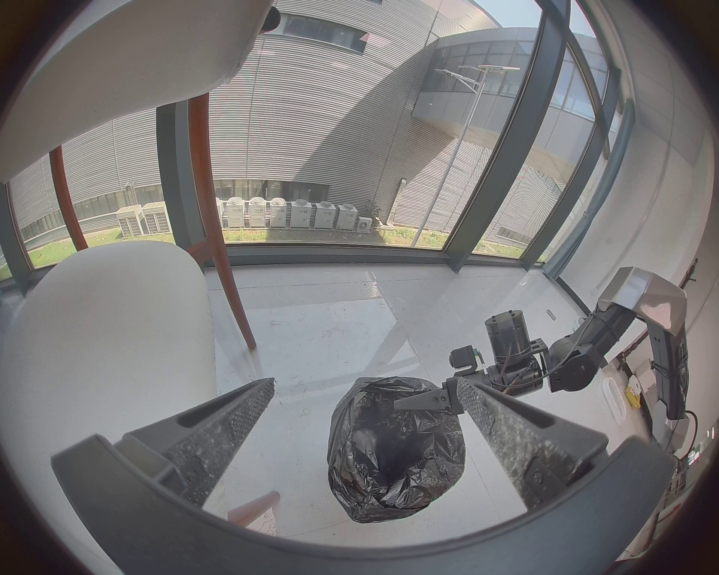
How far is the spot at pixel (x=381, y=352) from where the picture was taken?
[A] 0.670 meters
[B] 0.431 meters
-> [A] 0.670 meters
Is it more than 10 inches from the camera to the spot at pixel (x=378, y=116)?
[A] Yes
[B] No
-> [A] Yes
